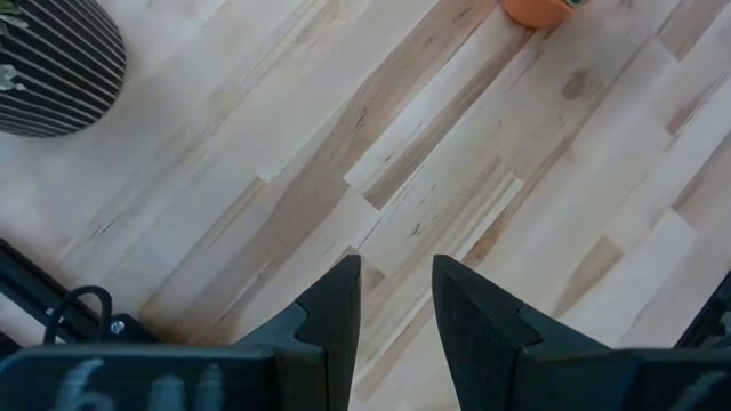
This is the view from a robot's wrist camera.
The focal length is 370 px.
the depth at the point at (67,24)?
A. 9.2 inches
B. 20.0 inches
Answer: A
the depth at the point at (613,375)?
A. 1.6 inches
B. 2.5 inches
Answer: A
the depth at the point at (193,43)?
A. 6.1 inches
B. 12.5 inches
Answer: B
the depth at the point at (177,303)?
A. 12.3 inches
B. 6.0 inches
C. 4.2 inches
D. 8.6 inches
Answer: A
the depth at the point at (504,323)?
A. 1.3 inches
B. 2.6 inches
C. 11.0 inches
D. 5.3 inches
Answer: B
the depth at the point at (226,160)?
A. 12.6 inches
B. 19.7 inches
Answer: A
